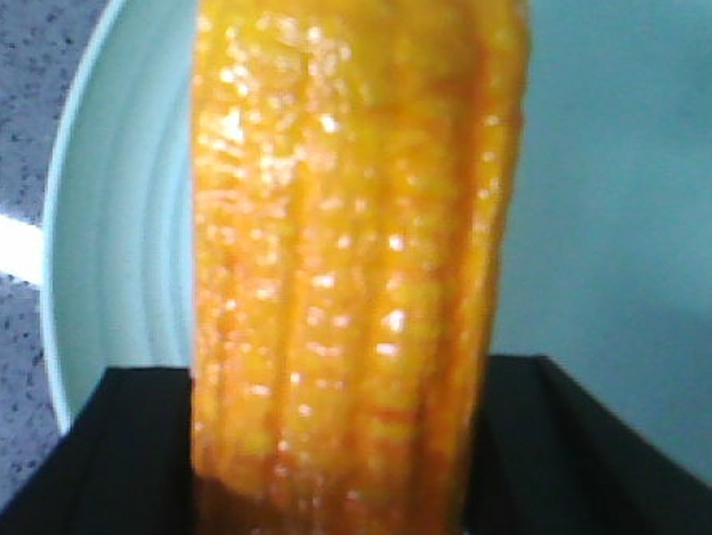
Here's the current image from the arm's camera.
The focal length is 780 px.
Q: Relative to the camera, is point (289,261) nearer than point (178,58)?
A: Yes.
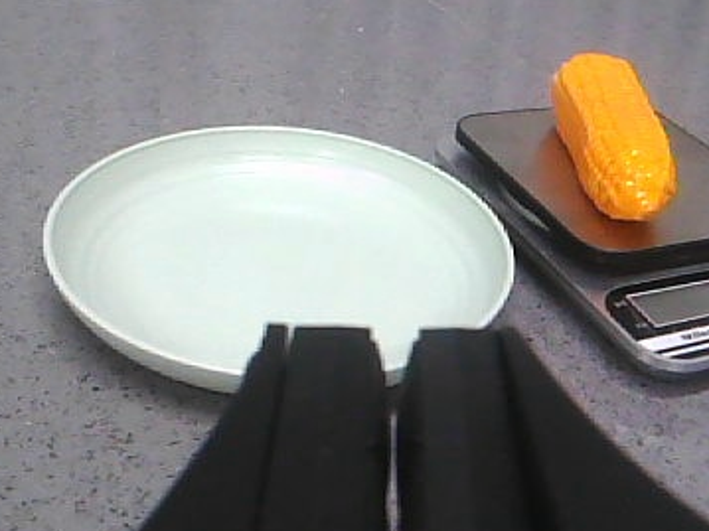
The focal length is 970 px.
Q: Relative to the camera, is point (121,391) nearer than point (427,48)?
A: Yes.
